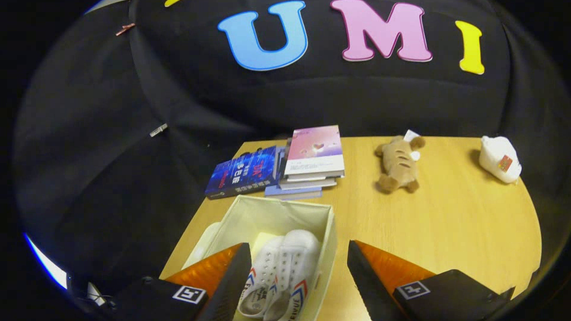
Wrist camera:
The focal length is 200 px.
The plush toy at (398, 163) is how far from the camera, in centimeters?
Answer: approx. 48.3 cm
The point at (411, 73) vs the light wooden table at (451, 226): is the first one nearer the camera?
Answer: no
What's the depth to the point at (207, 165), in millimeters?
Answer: approx. 1079 mm
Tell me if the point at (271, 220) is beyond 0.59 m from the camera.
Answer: no
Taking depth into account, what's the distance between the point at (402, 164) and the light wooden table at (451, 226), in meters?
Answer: approx. 0.244 m
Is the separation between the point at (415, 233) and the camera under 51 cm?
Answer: yes
